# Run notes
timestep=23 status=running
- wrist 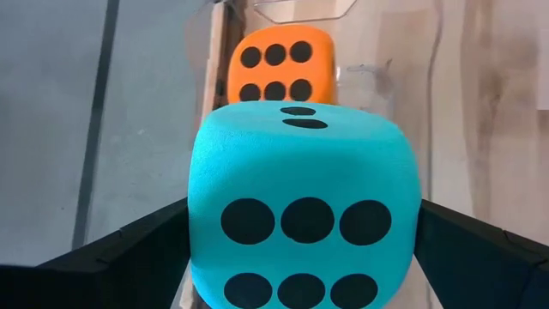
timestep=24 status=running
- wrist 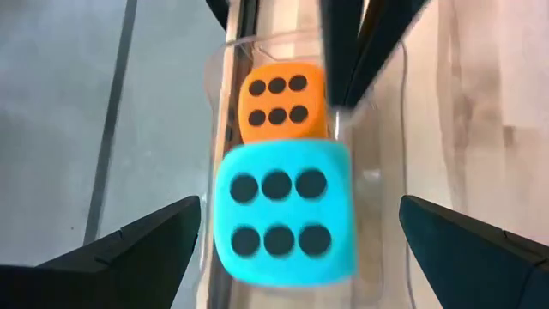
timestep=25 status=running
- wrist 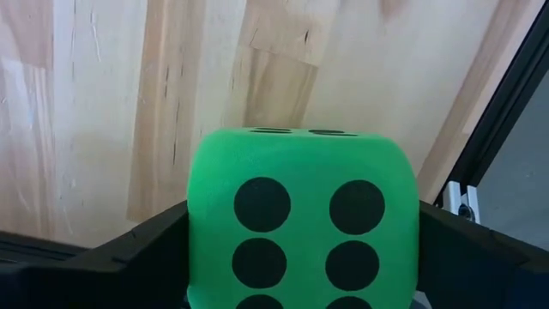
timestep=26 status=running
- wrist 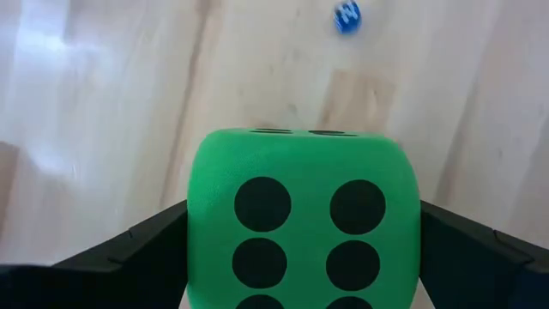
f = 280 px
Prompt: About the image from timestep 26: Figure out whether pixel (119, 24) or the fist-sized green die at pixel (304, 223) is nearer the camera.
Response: the fist-sized green die at pixel (304, 223)

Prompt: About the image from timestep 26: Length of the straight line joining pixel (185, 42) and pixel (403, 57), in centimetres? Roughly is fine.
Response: 15 centimeters

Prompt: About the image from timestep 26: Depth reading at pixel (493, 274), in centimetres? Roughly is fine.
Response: 6 centimeters

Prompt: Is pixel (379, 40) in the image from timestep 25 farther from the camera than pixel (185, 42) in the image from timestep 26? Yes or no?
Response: no

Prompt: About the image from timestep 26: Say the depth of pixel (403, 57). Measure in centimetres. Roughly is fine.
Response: 18 centimeters

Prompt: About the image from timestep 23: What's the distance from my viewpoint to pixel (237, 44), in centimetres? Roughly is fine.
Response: 30 centimeters

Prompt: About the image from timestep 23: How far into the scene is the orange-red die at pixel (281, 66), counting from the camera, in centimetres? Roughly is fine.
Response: 20 centimeters

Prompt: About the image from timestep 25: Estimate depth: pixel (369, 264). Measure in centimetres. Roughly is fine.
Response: 8 centimeters

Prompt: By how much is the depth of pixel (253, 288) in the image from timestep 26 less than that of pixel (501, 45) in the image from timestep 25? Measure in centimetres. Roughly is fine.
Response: 6 centimeters

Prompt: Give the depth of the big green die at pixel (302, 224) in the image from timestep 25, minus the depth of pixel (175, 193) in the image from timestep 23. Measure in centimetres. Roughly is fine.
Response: -115 centimeters

